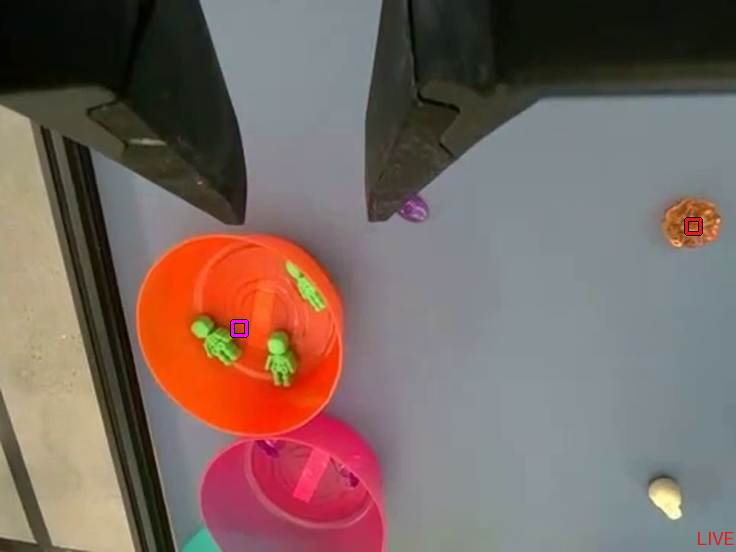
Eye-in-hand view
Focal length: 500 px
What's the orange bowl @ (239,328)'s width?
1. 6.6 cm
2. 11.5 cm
2
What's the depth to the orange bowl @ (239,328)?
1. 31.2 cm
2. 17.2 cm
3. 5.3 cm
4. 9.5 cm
1
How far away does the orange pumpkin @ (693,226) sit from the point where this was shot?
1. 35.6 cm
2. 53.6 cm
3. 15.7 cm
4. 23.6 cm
4
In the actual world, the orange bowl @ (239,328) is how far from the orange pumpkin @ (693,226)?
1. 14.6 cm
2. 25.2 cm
2
